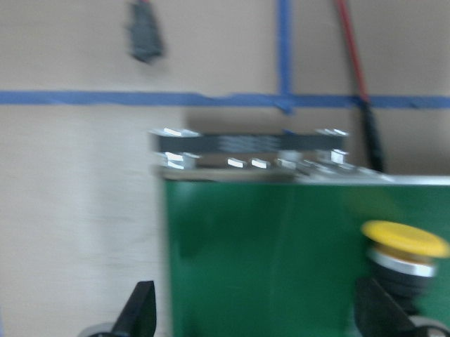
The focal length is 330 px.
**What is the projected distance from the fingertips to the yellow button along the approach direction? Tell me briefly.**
The yellow button: 4cm.

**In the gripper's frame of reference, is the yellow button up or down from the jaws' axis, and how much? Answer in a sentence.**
Shift 1cm up to line up.

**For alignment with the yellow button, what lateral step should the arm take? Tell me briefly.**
About 10cm to the right.

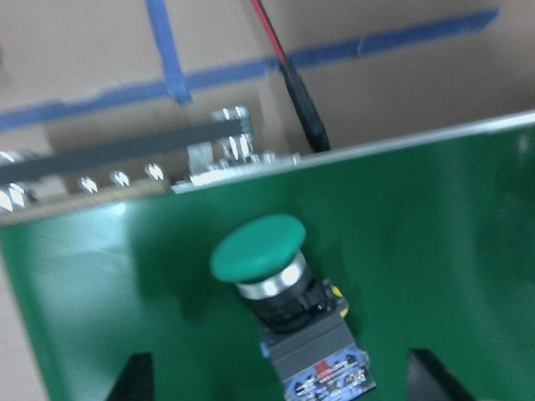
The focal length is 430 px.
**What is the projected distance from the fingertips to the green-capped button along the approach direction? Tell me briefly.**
The green-capped button: 2cm.

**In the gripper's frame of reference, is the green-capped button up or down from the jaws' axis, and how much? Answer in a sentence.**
Shift 4cm up to line up.

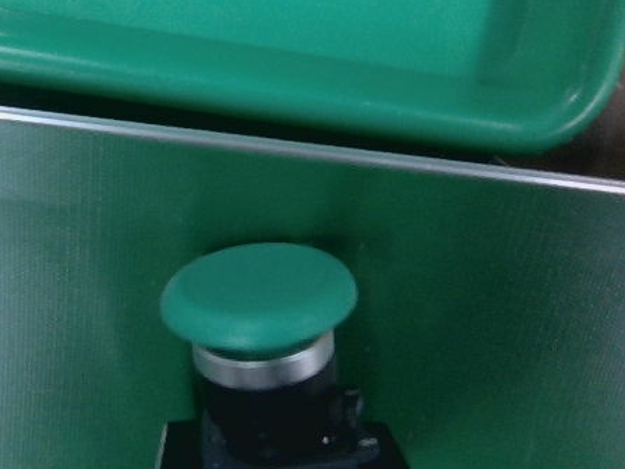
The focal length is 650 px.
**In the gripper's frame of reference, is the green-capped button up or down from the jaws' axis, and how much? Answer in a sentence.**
Shift 5cm up to line up.

